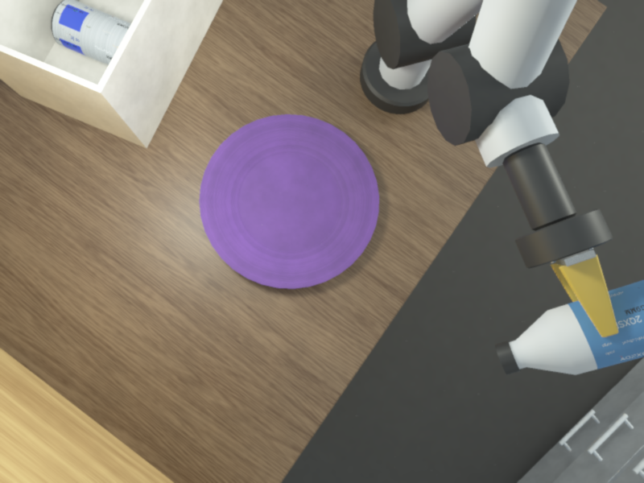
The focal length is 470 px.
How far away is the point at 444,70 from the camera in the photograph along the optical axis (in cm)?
44.3

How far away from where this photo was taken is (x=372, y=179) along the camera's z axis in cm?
68.0

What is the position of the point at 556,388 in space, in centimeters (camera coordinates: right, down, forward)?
(67.1, 42.0, 133.7)

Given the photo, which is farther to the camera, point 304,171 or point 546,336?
point 304,171

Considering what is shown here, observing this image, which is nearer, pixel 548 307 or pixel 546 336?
pixel 546 336

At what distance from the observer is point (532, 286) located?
1383 millimetres

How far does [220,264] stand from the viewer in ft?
2.175

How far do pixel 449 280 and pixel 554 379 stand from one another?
0.407 metres

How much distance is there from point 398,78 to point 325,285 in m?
0.312

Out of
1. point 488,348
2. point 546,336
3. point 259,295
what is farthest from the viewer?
point 488,348

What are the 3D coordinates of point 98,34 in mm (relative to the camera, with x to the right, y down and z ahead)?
(-305, -283, 638)

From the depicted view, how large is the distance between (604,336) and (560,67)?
0.785ft

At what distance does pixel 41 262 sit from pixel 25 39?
1.007 feet

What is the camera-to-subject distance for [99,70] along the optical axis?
27.42 inches

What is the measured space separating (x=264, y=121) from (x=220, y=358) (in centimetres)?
34.3

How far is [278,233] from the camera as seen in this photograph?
0.672m

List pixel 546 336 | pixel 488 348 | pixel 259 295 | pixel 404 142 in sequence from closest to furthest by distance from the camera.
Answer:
pixel 546 336
pixel 259 295
pixel 404 142
pixel 488 348

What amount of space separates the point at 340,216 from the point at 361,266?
0.079 m

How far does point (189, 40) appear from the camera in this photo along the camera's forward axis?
677 millimetres

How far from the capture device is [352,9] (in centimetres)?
74.5

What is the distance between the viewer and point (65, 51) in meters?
0.698

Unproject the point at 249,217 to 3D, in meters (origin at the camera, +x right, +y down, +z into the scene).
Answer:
(-0.104, -0.034, 0.673)
